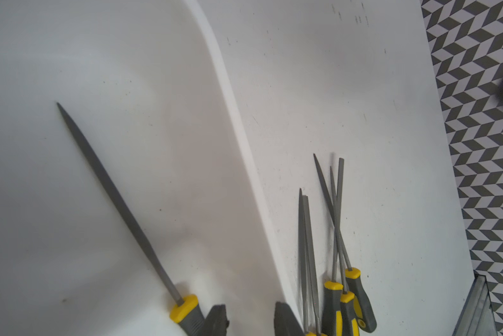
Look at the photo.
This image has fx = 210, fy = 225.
- Tell me the gap between the fingertips and the handle seen at (367, 323). Reply in plain English.
- That's about 20.7cm.
